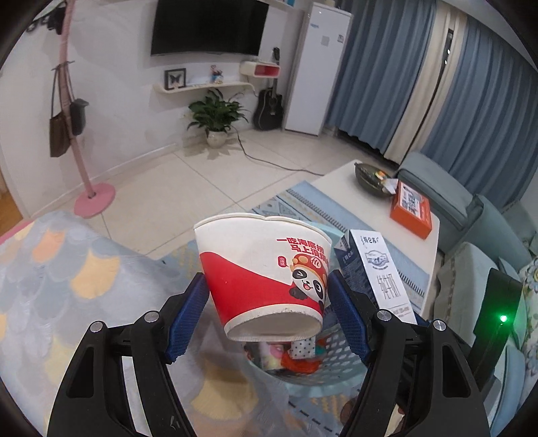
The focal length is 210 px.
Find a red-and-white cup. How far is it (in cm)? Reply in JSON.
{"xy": [266, 269], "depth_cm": 9.6}
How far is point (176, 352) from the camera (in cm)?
6.1
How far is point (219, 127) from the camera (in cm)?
156.4
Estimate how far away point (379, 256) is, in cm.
20.1
